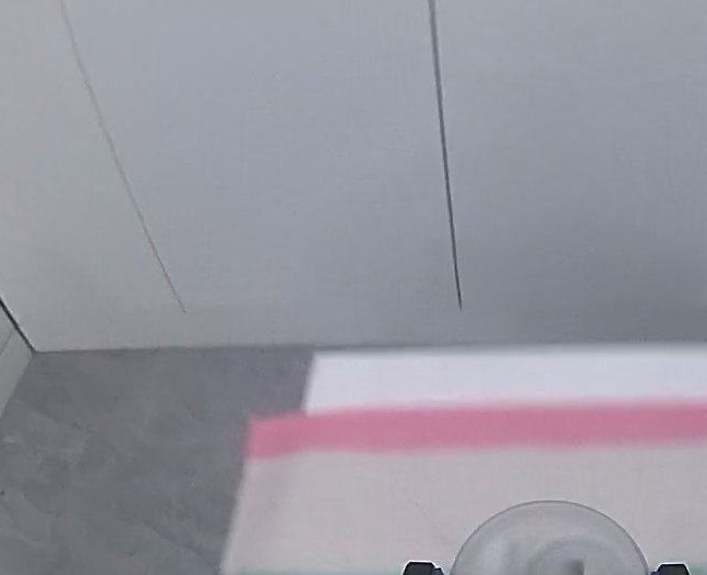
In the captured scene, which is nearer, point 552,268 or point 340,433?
point 340,433

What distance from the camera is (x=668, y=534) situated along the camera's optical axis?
311 millimetres

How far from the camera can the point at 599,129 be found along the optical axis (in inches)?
28.68

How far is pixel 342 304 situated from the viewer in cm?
101.9

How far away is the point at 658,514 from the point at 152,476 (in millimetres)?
829

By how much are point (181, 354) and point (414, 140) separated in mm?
588

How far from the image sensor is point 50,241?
1.05 metres

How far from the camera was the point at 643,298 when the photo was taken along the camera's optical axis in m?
0.88

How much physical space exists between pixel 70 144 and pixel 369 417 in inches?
28.19

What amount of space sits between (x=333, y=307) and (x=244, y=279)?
144 mm

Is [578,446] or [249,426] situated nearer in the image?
[578,446]

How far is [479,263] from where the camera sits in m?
0.91

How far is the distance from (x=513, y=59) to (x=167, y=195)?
508 mm

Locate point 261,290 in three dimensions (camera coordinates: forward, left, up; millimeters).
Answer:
(1032, 143, -2)

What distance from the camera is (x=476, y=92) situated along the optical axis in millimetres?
738

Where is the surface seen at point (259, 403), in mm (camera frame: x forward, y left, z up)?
(1034, 150, -174)

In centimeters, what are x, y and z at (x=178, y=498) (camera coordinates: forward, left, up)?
(93.8, 27.0, -29.3)

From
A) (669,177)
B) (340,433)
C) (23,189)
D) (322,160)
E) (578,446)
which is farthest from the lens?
(23,189)

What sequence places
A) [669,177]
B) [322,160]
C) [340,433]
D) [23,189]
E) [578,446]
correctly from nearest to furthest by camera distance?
[578,446] < [340,433] < [669,177] < [322,160] < [23,189]

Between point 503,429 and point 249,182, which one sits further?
point 249,182

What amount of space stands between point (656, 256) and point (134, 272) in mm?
792

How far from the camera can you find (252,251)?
3.222 ft

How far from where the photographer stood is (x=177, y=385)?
3.617 feet
